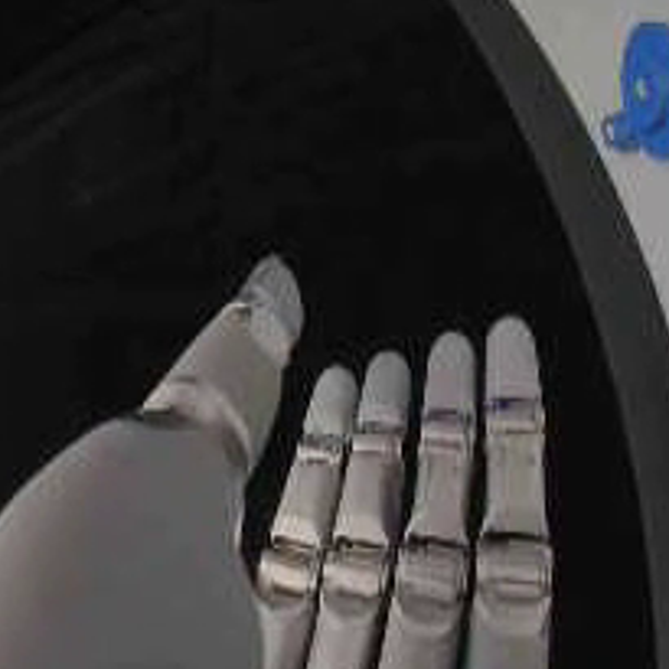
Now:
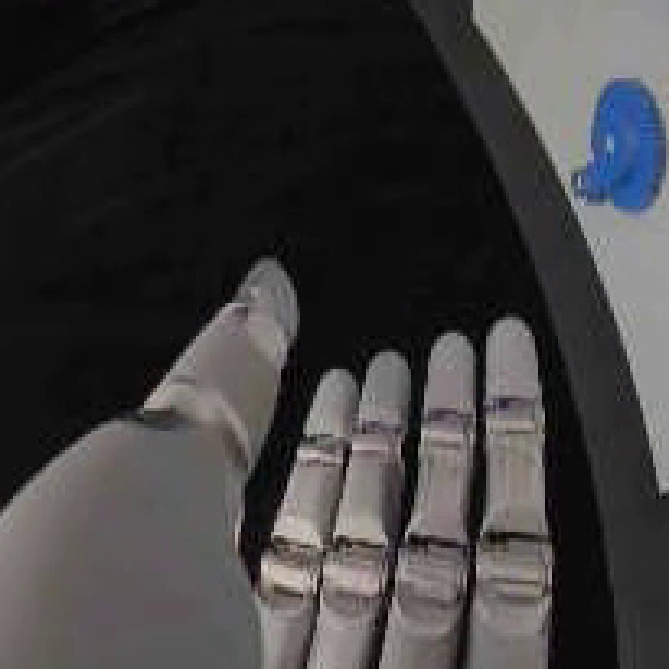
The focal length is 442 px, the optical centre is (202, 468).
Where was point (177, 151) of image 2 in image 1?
[186, 123]
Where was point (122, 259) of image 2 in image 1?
[133, 235]
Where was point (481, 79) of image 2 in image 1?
[500, 32]
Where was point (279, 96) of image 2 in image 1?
[288, 62]
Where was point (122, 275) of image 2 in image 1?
[134, 252]
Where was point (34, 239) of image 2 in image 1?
[43, 221]
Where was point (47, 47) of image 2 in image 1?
[48, 28]
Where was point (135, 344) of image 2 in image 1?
[150, 321]
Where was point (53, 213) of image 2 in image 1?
[62, 194]
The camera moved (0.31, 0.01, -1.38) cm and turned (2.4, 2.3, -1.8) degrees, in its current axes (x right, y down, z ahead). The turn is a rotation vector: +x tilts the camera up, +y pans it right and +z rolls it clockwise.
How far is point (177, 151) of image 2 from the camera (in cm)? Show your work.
Match in image 1: (186, 123)
Lens distortion: too large to triangulate
Depth by eye ≈ 80.6 cm
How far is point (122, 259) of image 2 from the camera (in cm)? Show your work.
Match in image 1: (133, 235)
Lens distortion: too large to triangulate
Depth by eye ≈ 78.6 cm
